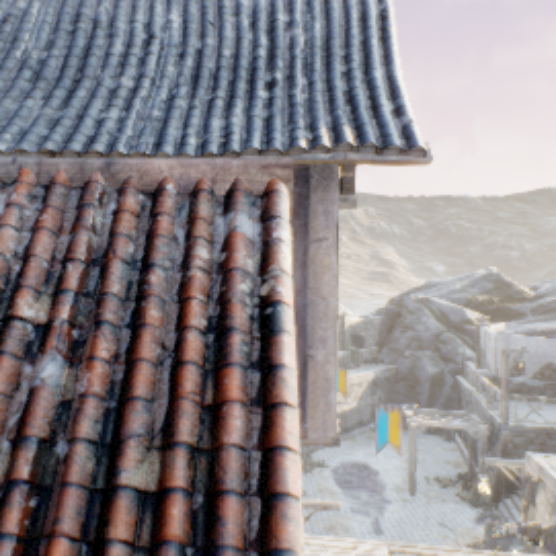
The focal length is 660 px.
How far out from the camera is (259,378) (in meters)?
3.04

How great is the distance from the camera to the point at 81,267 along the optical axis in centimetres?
334

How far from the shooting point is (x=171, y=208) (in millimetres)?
3659

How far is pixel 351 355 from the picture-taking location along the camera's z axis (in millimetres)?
44513

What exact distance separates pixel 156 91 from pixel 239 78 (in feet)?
3.35

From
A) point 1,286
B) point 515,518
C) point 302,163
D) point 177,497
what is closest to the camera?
point 177,497

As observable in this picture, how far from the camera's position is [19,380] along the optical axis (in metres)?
2.94

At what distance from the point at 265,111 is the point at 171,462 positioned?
18.0 feet

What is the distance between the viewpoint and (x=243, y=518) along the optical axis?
8.63ft

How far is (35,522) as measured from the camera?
8.43 ft

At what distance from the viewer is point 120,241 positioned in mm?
3458

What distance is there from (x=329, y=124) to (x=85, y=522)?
5.54m

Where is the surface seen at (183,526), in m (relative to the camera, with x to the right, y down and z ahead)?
(-0.38, 0.95, 2.58)

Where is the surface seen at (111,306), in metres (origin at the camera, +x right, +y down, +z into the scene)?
(-0.84, 0.13, 3.19)

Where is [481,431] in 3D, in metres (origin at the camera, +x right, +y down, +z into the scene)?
(8.00, 6.12, 28.57)

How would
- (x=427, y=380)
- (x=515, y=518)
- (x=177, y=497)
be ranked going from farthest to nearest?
1. (x=427, y=380)
2. (x=515, y=518)
3. (x=177, y=497)

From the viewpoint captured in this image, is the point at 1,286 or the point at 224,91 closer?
the point at 1,286

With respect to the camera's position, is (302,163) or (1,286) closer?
(1,286)

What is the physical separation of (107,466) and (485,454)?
28.3 m

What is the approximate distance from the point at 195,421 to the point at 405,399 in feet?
134

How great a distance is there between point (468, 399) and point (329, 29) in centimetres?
3233

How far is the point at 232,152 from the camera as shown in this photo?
22.2 ft

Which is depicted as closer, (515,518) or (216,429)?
(216,429)
